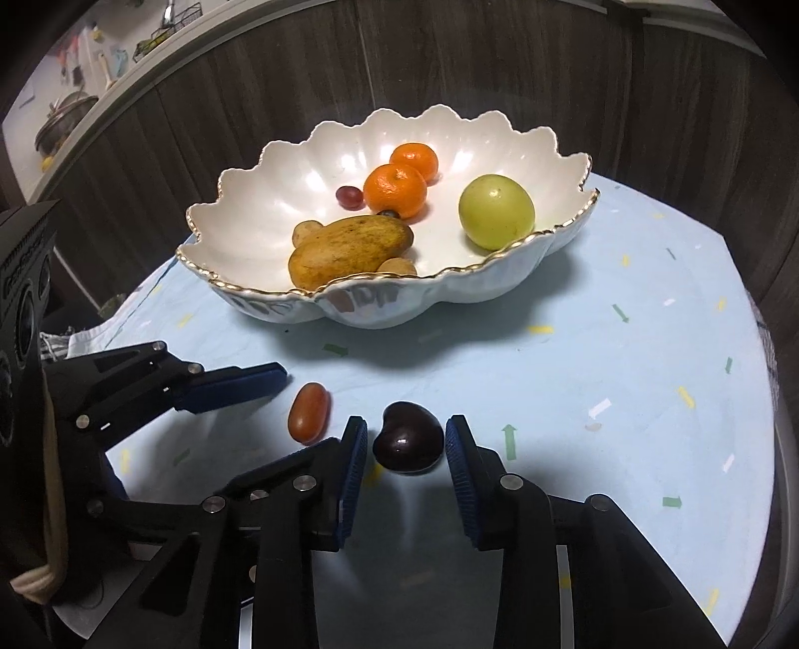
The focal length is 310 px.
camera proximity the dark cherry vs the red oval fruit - The dark cherry
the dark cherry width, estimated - 2.6cm
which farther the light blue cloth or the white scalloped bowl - The white scalloped bowl
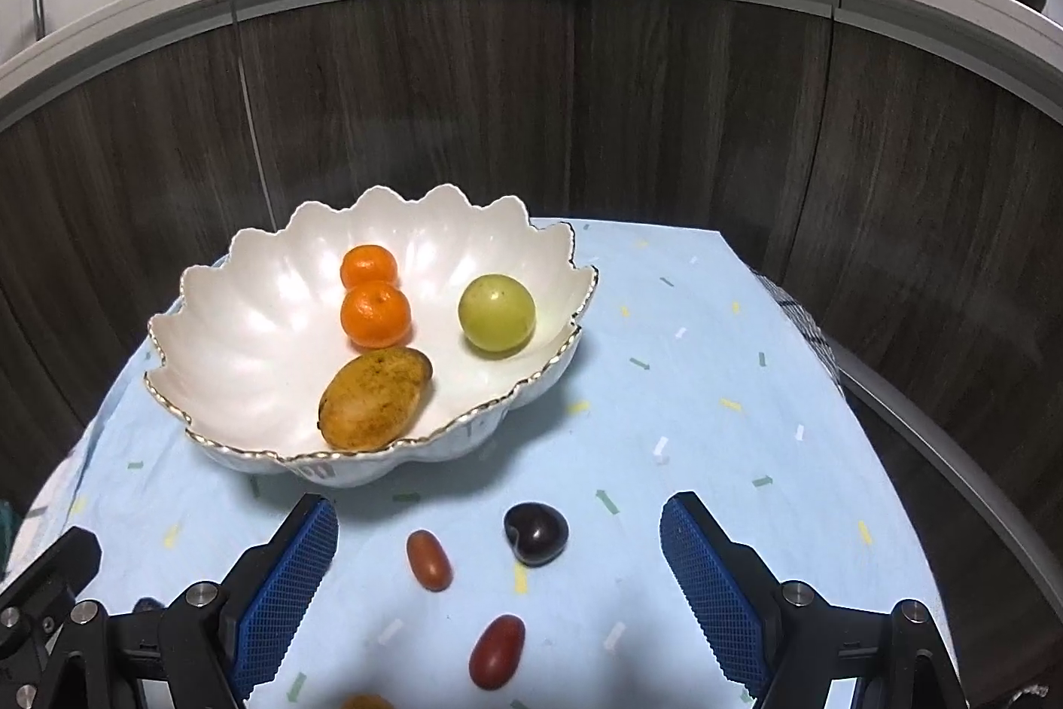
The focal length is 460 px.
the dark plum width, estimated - 2.7cm
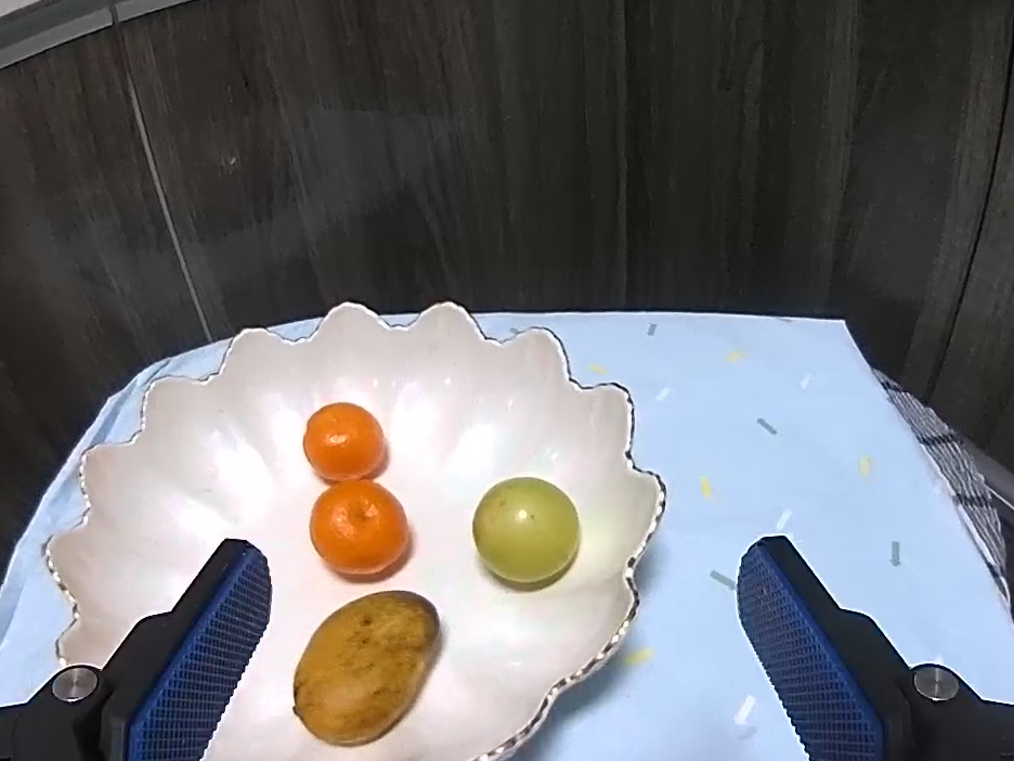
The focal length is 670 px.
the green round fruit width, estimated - 4.8cm
